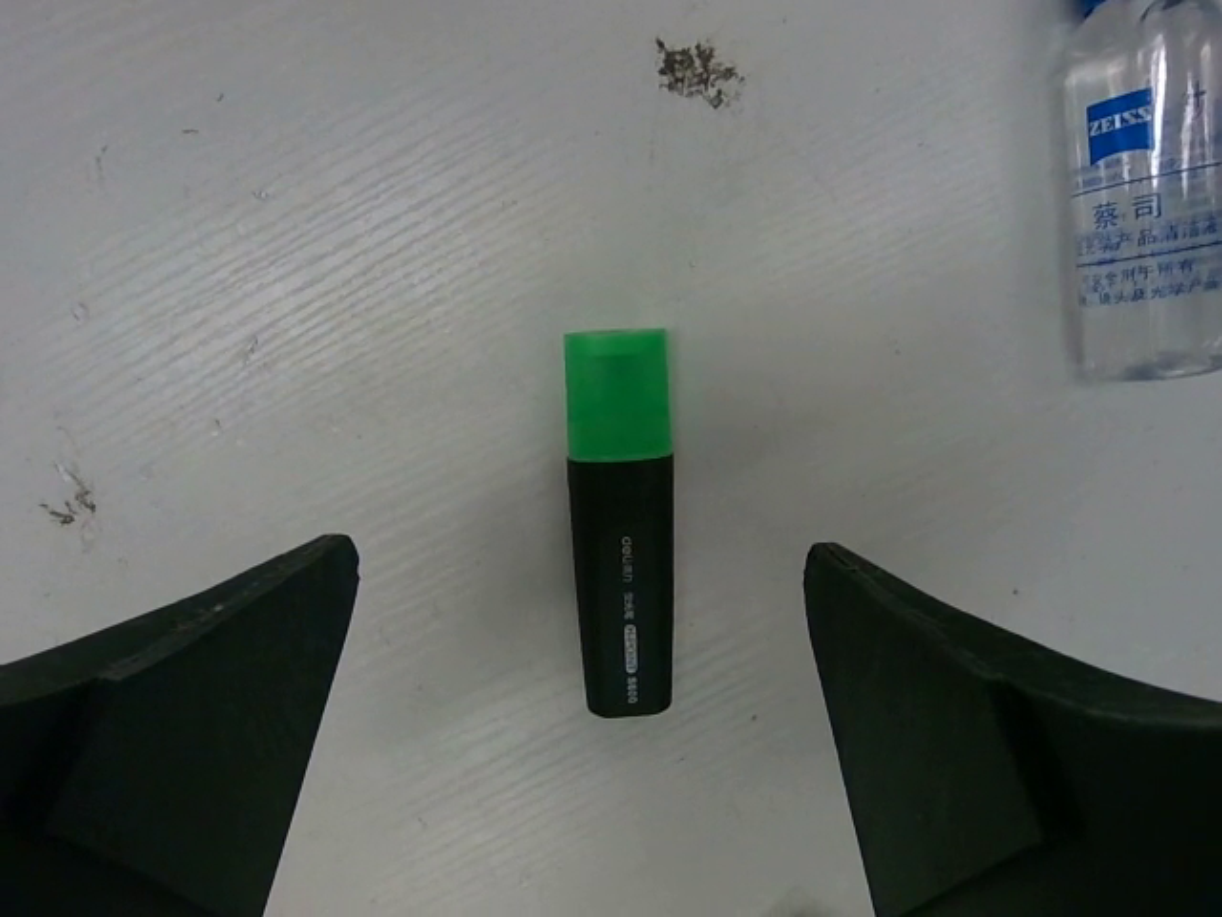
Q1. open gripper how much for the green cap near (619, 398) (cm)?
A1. Something like 2.6 cm.

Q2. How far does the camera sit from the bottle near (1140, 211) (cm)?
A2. Estimated at 17.3 cm.

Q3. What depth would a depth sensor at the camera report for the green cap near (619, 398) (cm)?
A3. Close to 18.5 cm.

